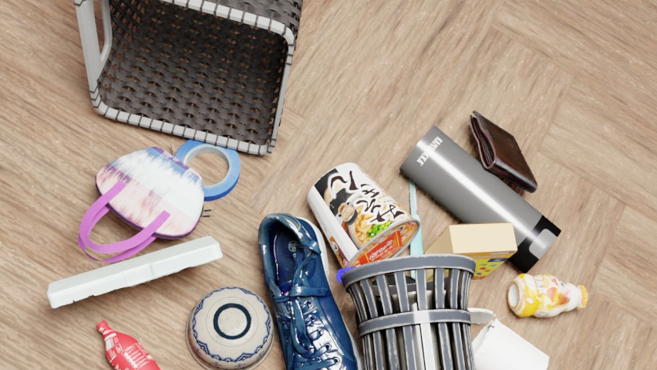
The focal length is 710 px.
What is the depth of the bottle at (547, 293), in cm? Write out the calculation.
Edge pixels: (507, 295), (587, 295)
Real span across the view ≈ 11.6 cm
Span in the image = 587 - 507 = 80 px
Depth = focal length · real span / span in the image = 710 · 11.6 / 80 = 103.0 cm
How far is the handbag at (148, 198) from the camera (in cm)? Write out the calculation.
Edge pixels: (83, 215), (201, 215)
Real span across the view ≈ 14.8 cm
Span in the image = 201 - 83 = 118 px
Depth = focal length · real span / span in the image = 710 · 14.8 / 118 = 89.1 cm
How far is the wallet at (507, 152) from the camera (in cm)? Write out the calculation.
Edge pixels: (473, 111), (534, 192)
Real span across the view ≈ 15.0 cm
Span in the image = √((534 - 473)² + (192 - 111)²) = 101 px
Depth = focal length · real span / span in the image = 710 · 15.0 / 101 = 105.4 cm
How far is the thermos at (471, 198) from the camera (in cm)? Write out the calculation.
Edge pixels: (414, 146), (545, 253)
Real span across the view ≈ 24.5 cm
Span in the image = √((545 - 414)² + (253 - 146)²) = 169 px
Depth = focal length · real span / span in the image = 710 · 24.5 / 169 = 102.9 cm
